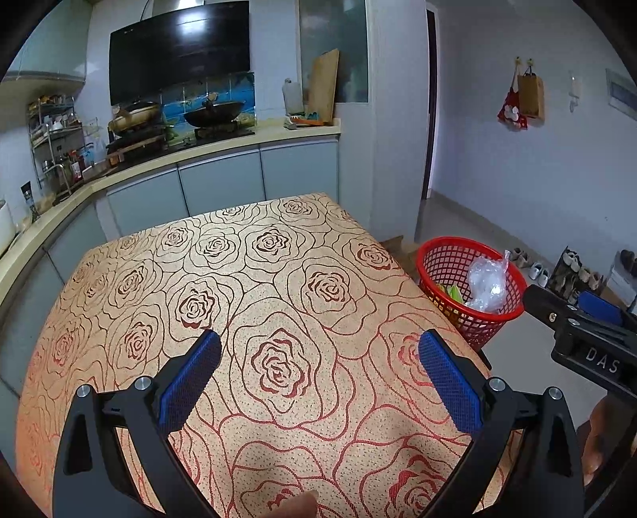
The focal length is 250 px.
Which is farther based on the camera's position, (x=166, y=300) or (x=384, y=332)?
(x=166, y=300)

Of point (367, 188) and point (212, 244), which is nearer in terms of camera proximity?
point (212, 244)

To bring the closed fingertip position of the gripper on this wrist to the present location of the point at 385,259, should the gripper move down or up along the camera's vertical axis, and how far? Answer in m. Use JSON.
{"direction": "up", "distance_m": 0.042}

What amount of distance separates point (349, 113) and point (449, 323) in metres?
0.98

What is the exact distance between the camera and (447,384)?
0.259 feet

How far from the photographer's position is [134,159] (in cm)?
87.3

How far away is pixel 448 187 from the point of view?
2066 millimetres

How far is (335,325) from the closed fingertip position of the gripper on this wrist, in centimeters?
13.6

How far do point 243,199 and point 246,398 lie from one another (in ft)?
3.22

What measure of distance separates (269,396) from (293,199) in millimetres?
436

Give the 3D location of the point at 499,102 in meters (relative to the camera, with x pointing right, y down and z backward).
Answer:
(1.410, -1.267, -1.193)

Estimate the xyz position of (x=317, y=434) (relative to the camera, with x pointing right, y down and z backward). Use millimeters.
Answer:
(0, 138, -166)

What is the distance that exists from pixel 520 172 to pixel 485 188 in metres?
0.39

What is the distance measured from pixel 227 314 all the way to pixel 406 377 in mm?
209

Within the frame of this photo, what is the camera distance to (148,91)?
86.3 centimetres

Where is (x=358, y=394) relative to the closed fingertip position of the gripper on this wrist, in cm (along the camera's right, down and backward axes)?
(3.6, 8.0, -6.4)

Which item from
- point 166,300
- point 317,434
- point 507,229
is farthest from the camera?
point 507,229

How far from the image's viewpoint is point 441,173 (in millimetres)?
2081

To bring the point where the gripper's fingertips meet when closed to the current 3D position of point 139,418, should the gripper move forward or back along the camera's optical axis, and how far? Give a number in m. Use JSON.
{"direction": "back", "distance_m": 0.086}

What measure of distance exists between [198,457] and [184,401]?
14.6cm

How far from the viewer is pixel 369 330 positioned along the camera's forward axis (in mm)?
254

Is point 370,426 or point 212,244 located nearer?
point 370,426

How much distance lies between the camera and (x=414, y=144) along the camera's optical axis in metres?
0.92

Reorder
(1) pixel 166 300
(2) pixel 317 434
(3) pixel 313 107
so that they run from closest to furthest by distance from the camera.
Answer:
(2) pixel 317 434 < (1) pixel 166 300 < (3) pixel 313 107

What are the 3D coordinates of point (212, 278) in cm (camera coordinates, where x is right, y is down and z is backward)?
(-15.3, 1.9, -33.1)

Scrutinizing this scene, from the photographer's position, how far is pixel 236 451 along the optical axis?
0.492 feet

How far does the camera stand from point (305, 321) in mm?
266
